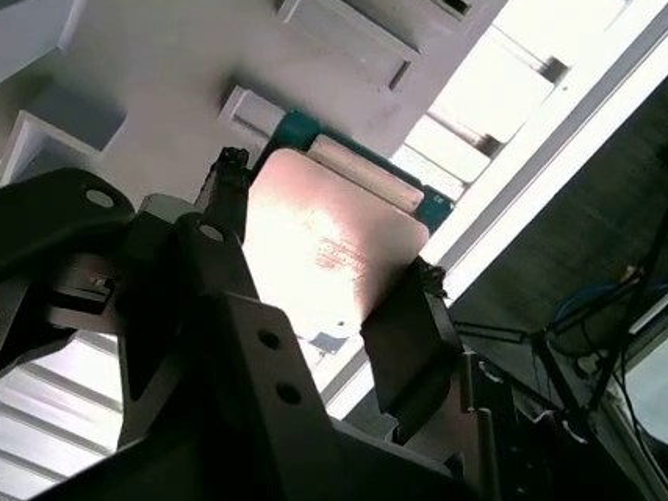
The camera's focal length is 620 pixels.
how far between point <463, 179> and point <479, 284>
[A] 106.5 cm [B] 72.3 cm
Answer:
[A]
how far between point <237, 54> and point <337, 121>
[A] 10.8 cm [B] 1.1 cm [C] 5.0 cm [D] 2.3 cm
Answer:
[C]
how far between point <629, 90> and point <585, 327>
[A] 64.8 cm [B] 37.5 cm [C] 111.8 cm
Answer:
[C]
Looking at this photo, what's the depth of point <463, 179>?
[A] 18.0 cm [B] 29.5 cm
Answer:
[B]
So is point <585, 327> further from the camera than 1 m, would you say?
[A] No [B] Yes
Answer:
[B]
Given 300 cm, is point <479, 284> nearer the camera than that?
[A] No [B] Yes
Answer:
[B]
